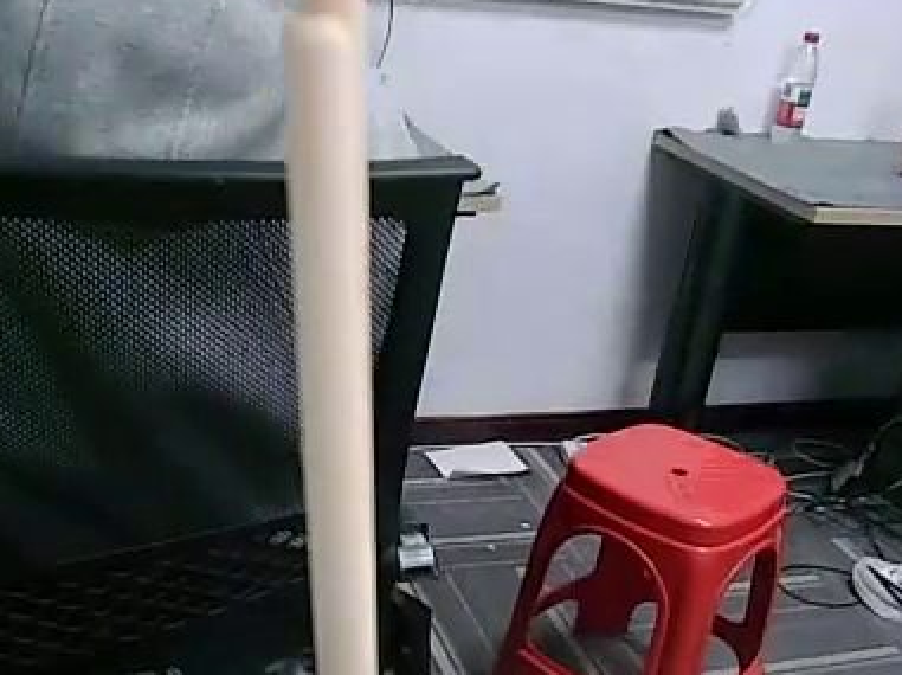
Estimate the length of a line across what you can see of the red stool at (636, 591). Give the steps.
True span ≈ 38.1 cm
Opposite edges: (528, 554), (765, 636)
Span in pixels = sqrt((765 - 528)^2 + (636 - 554)^2) = 251 px
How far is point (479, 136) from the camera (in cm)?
214.8
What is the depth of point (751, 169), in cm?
198.9
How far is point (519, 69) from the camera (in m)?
2.100
